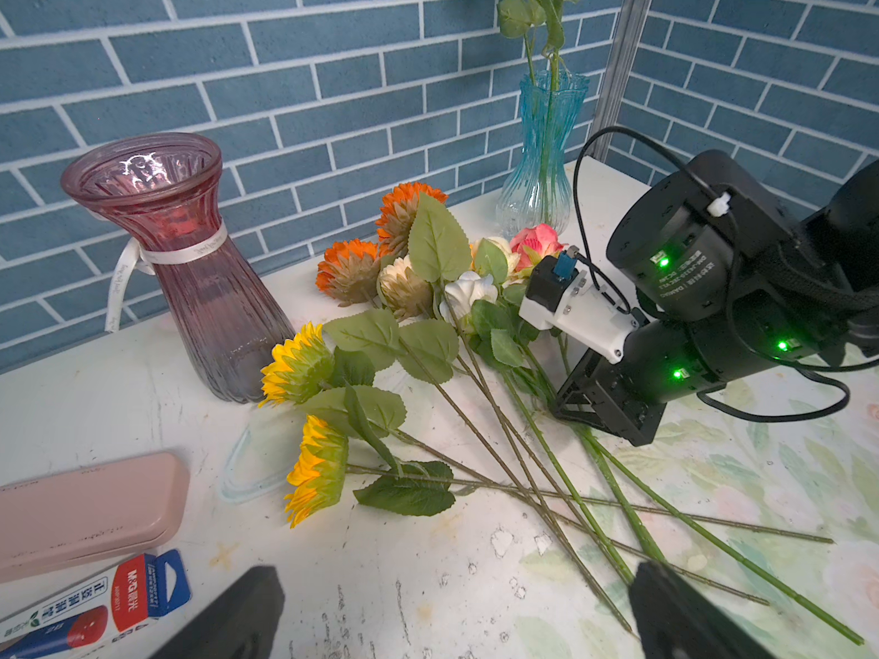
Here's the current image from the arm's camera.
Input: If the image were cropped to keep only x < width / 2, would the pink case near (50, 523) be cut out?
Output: no
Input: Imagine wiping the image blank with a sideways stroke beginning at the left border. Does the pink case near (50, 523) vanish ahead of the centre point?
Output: yes
